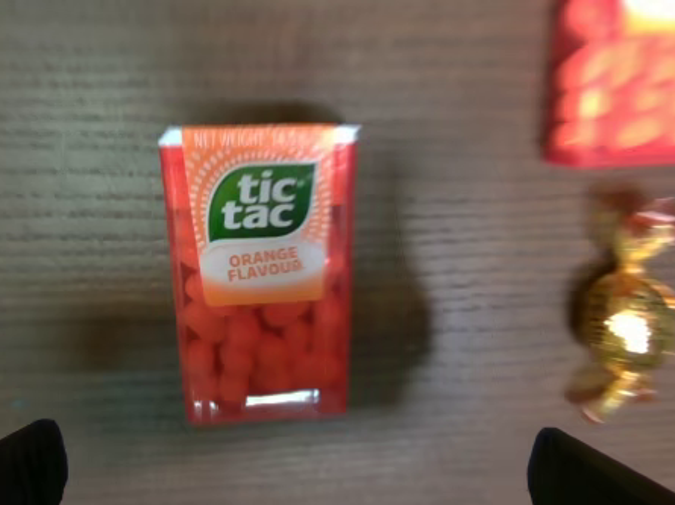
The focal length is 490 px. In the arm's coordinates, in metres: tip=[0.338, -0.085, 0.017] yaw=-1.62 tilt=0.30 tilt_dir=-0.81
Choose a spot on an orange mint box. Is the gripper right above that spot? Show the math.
Orange mint box: pixel (260, 296)
Spot straight below the gripper: (279, 420)
Offset right in the image ~ -0.003 m
Offset up in the image ~ 0.029 m
Image right, in the arm's axes = (cos(yaw), sin(yaw)) = (cos(-1.62), sin(-1.62)) = (-0.049, -0.999)
Image up, in the arm's axes = (-sin(yaw), cos(yaw)) = (0.999, -0.049)
Move = offset right * image right + offset up * image up = -0.003 * (-0.049, -0.999) + 0.029 * (0.999, -0.049) = (0.029, 0.002) m
New position = tip + move = (0.338, -0.085) + (0.029, 0.002) = (0.367, -0.083) m
Distance to move = sqrt(0.029**2 + 0.002**2) = 0.029 m
Lined up (within 0.02 m)? 0.029 >= 0.02, so no
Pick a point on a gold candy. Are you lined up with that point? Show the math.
Gold candy: pixel (627, 328)
Spot straight below the gripper: (279, 420)
Offset right in the image ~ 0.083 m
Offset up in the image ~ 0.017 m
Image right, in the arm's axes = (cos(yaw), sin(yaw)) = (cos(-1.62), sin(-1.62)) = (-0.049, -0.999)
Image up, in the arm's axes = (-sin(yaw), cos(yaw)) = (0.999, -0.049)
Move = offset right * image right + offset up * image up = 0.083 * (-0.049, -0.999) + 0.017 * (0.999, -0.049) = (0.013, -0.084) m
New position = tip + move = (0.338, -0.085) + (0.013, -0.084) = (0.351, -0.169) m
Distance to move = sqrt(0.013**2 + (-0.084)**2) = 0.085 m
Lined up (within 0.02 m)? 0.085 >= 0.02, so no
